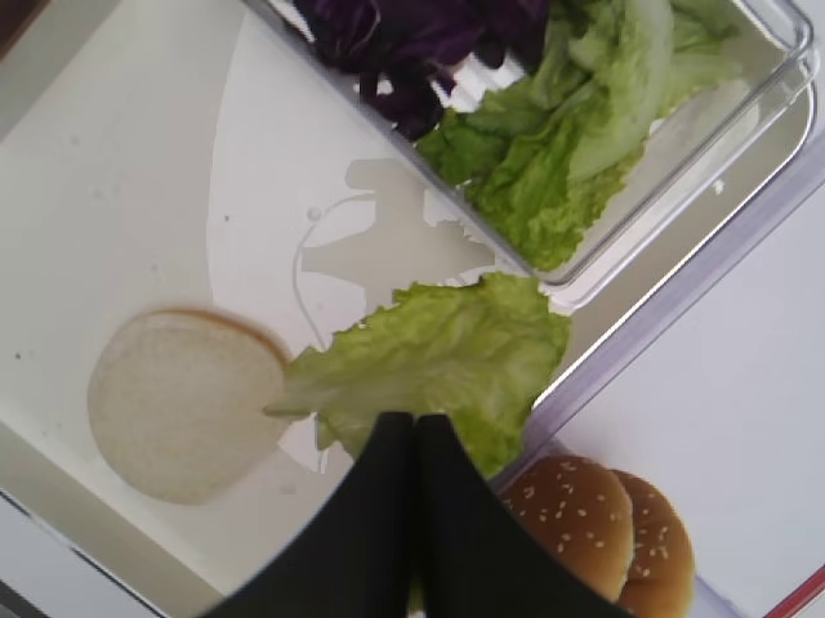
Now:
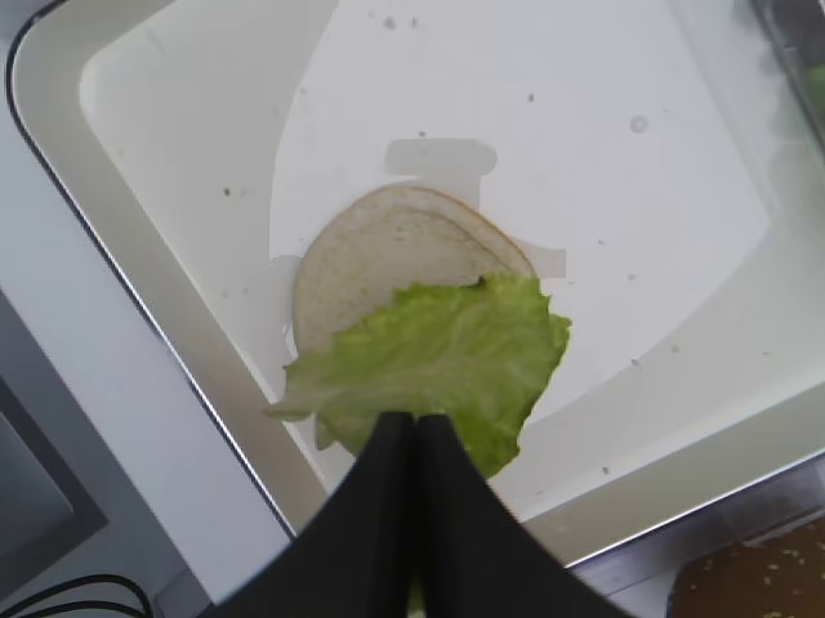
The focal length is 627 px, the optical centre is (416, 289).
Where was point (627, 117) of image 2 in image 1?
[302, 211]
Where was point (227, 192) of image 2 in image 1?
[18, 356]
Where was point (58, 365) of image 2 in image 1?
out of view
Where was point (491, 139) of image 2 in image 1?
[207, 256]
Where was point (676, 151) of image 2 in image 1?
[347, 225]
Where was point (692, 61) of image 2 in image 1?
[334, 158]
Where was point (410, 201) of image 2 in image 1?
[153, 324]
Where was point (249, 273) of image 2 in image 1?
[57, 412]
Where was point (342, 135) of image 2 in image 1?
[92, 287]
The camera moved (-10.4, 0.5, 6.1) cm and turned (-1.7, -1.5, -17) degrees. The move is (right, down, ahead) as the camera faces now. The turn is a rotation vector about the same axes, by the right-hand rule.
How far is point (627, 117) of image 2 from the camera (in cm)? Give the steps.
Match in image 1: (302, 211)
Lens distortion: small
Without the rotation = (302, 211) rotated by (1.7, 1.5, 17) degrees = (349, 165)
Parallax in x = 349 - 627 = -278 px
Pixels from centre = 349 - 416 = -67 px
Depth = (focal length * move right - pixels from centre * move ahead) / parallax = (627 * (-10.4) - (-67) * 6.1) / (-278) = (-6520.8 - (-408.7)) / (-278) = -6112.1 / (-278) = 22.0 cm
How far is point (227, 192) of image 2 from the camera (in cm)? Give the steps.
Match in image 1: (18, 356)
Lens distortion: small
Without the rotation = (18, 356) rotated by (1.7, 1.5, 17) degrees = (41, 222)
Parallax in x = 41 - 227 = -186 px
Pixels from centre = 41 - 416 = -375 px
Depth = (focal length * move right - pixels from centre * move ahead) / parallax = (627 * (-10.4) - (-375) * 6.1) / (-186) = (-6520.8 - (-2287.5)) / (-186) = -4233.3 / (-186) = 22.8 cm
